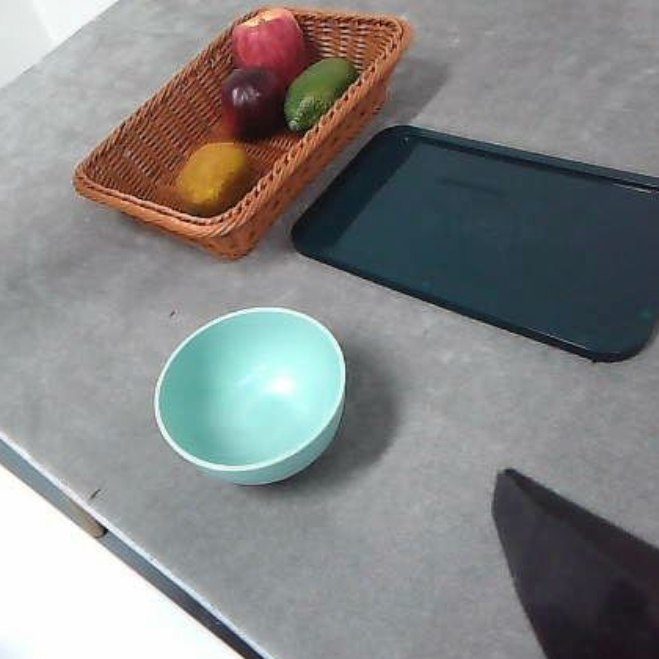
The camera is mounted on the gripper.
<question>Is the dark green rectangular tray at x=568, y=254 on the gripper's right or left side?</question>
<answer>right</answer>
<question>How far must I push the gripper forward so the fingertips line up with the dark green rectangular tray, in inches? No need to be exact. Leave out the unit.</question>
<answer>14</answer>
